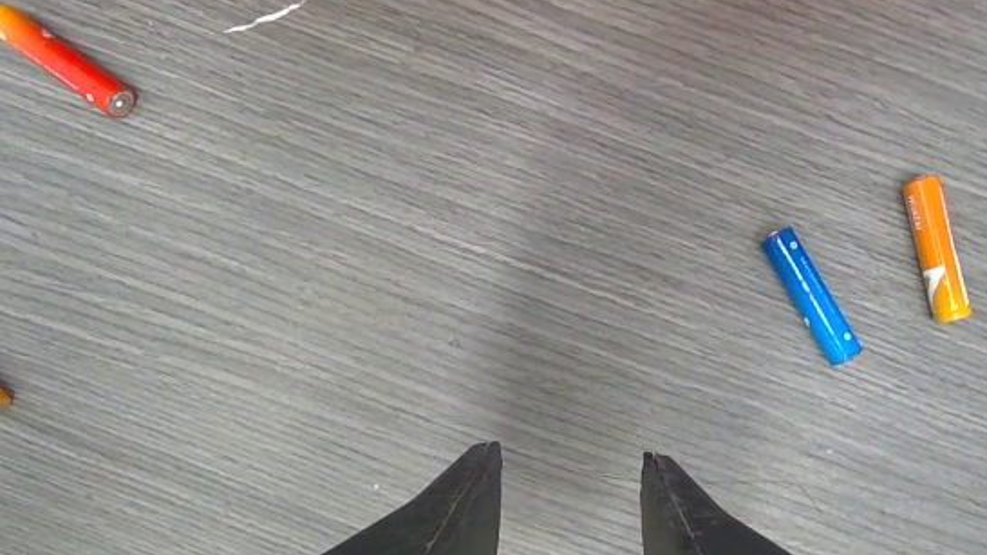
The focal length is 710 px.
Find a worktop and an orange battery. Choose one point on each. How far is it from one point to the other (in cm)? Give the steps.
Worktop: pixel (364, 221), depth: about 21.6 cm
Orange battery: pixel (935, 248), depth: about 20.4 cm
Gap across the image: about 17.0 cm
Depth gap = 21.6 - 20.4 = 1.2 cm
Straight-line distance = sqrt(gap across the image^2 + depth gap^2) = sqrt(17.0^2 + 1.2^2) = 17.0 cm
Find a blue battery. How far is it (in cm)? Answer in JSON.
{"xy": [808, 295], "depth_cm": 20.7}
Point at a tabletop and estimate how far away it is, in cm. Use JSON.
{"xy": [364, 275], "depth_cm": 21.7}
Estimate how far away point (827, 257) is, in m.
0.213
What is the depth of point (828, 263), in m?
0.214
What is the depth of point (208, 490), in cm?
22.2
